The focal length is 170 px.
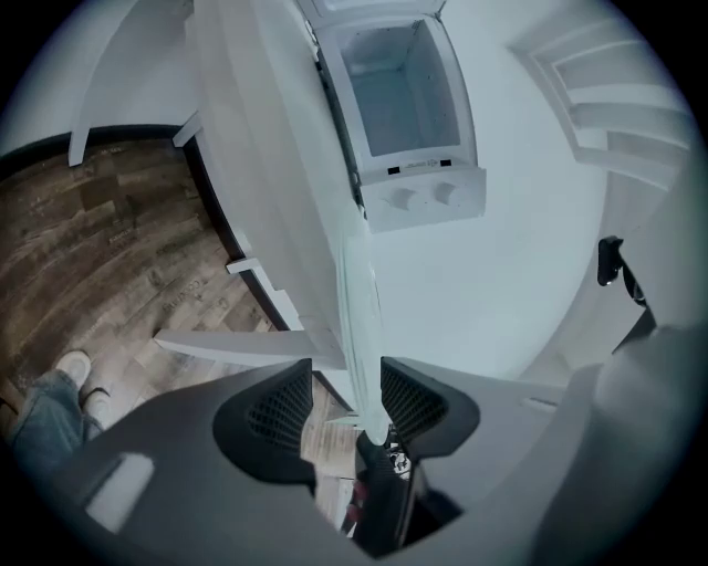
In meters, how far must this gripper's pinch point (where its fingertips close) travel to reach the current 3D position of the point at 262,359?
0.23

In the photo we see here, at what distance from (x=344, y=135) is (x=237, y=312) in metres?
0.93

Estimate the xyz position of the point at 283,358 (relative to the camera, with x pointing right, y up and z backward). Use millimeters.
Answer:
(-105, -122, -235)

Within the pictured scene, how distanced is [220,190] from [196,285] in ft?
1.48

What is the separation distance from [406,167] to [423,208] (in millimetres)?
84

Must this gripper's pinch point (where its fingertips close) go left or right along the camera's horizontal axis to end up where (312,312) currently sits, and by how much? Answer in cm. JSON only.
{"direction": "left", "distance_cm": 5.0}

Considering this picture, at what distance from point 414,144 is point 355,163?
0.11m

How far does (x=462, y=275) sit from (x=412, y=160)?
2.165ft

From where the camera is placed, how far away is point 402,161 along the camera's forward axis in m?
0.26

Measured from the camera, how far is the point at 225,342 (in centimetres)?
27.3

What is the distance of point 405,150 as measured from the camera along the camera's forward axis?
252mm

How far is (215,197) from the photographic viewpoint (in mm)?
616

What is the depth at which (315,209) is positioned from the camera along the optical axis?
3.70 inches

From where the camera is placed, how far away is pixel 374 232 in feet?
1.04

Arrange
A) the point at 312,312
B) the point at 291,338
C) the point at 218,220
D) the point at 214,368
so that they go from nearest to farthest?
1. the point at 312,312
2. the point at 291,338
3. the point at 214,368
4. the point at 218,220

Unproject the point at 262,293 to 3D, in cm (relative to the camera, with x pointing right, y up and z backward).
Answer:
(-52.5, -7.9, -92.1)

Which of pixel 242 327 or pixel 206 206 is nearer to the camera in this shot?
pixel 206 206

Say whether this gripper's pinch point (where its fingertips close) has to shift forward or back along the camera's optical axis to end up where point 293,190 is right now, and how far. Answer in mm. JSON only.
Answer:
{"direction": "back", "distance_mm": 24}

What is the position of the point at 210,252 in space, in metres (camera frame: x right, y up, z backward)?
(-0.689, 0.135, -0.672)

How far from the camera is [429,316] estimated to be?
84.4 cm

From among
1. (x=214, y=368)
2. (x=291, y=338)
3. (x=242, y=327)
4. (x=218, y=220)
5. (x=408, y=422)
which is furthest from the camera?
(x=242, y=327)

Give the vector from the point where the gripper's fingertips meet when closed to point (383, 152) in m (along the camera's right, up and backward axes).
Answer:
(0.050, 0.287, -0.147)

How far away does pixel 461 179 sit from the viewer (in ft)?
0.79

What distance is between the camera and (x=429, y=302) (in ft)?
2.64

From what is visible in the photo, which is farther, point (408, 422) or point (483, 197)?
point (483, 197)

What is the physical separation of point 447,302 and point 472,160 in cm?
70.7

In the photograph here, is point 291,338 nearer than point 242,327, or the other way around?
point 291,338
